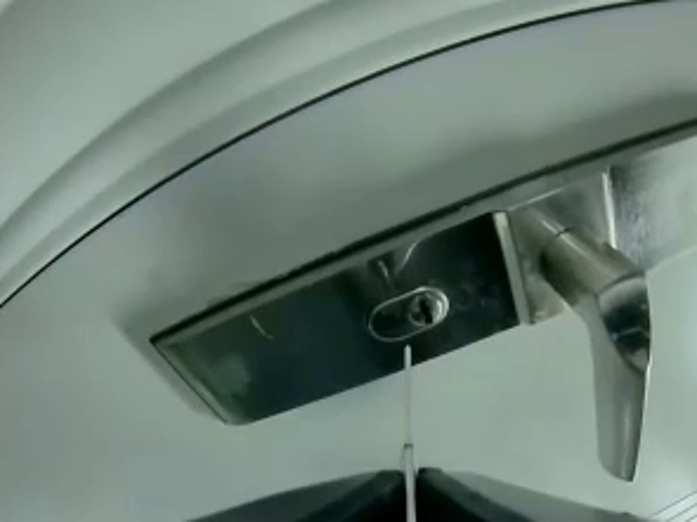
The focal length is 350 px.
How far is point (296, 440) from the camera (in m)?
0.218
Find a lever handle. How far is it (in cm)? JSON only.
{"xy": [613, 346], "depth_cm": 12.2}
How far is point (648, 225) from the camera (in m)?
0.152
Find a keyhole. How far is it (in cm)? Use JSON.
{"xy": [405, 312], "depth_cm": 16.5}
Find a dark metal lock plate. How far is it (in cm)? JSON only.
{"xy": [277, 348], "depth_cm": 16.9}
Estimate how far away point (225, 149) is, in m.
0.132
